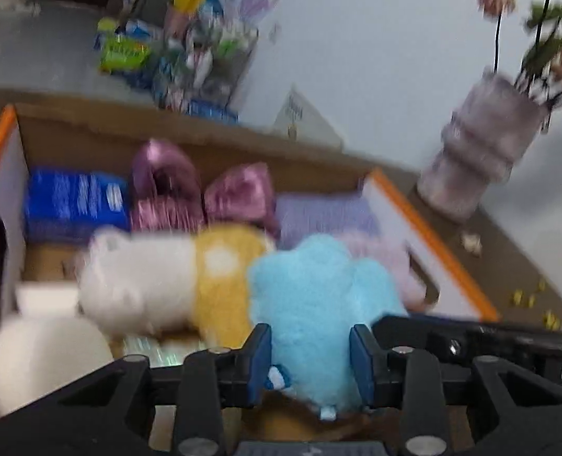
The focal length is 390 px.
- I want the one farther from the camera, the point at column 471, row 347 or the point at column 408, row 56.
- Between the point at column 471, row 347 and the point at column 408, row 56, the object deeper in the scene is the point at column 408, row 56.
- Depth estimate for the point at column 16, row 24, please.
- The point at column 16, row 24 lies at roughly 244.6 centimetres from the camera.
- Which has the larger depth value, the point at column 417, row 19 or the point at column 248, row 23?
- Comparing the point at column 248, row 23 and the point at column 417, row 19, the more distant object is the point at column 248, row 23.
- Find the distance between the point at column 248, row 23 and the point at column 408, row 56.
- The point at column 248, row 23 and the point at column 408, row 56 are 124.5 centimetres apart.
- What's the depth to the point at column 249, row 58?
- The distance between the lens and the point at column 249, row 58 is 184.4 centimetres.
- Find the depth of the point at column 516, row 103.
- Measured from the camera, the point at column 516, row 103 is 47.2 centimetres away.
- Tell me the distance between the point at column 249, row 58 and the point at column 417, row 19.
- The straight-line distance between the point at column 249, row 58 and the point at column 417, row 19 is 106.6 centimetres.
